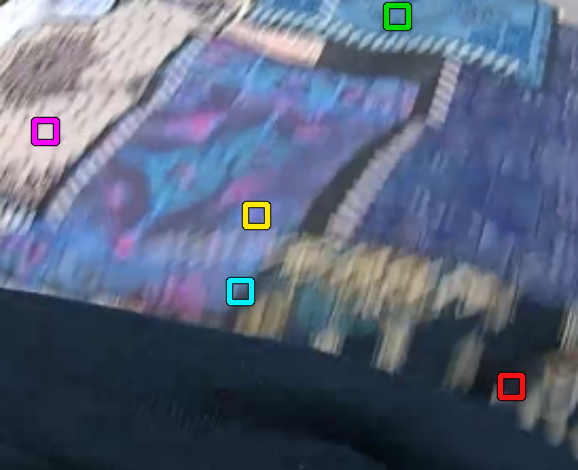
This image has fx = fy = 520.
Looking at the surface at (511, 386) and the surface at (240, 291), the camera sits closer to the surface at (511, 386).
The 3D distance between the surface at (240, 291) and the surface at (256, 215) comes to 0.059 m.
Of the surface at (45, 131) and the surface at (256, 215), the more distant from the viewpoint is the surface at (45, 131).
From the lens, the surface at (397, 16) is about 0.423 m away.
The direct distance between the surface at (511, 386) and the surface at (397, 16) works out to 0.362 m.
